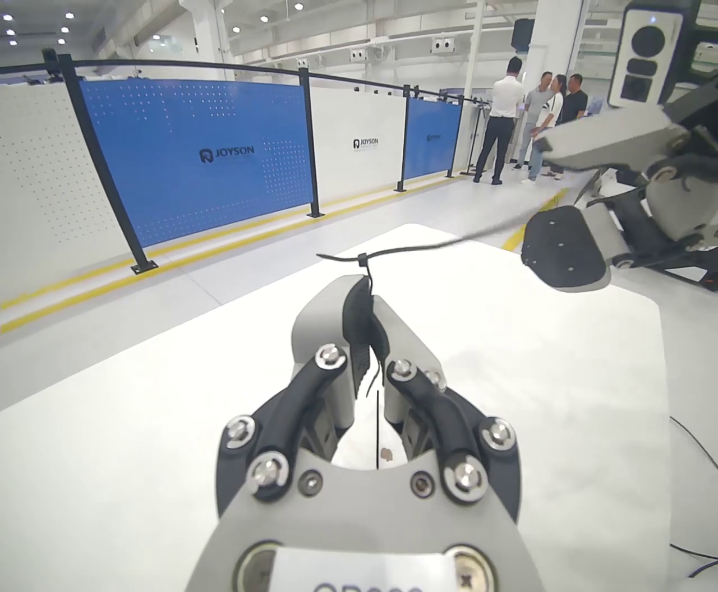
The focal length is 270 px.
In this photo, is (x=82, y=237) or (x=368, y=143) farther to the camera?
(x=368, y=143)

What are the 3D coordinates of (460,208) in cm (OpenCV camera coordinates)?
(105.2, -96.0, 294.1)

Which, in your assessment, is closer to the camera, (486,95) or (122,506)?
(122,506)

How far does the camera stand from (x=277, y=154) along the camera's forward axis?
6.796ft

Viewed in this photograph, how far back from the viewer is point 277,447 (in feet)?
0.205

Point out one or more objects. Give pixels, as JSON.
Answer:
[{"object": "zip tie", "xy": [362, 260]}]

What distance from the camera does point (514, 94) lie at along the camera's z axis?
3.105 metres

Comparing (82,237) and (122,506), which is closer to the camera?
(122,506)

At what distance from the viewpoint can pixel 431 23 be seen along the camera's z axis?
4.295 metres

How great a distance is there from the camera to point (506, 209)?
291.3 cm

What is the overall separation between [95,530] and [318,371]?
0.296 meters

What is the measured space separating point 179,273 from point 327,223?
1.290 m

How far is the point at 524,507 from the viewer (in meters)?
0.223

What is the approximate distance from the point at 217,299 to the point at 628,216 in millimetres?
1666

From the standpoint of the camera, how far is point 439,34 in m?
4.334

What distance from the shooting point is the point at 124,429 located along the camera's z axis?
27.4 centimetres

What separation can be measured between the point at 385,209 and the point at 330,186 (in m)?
0.623

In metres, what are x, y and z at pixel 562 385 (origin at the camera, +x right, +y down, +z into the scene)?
(0.251, 0.115, 0.331)
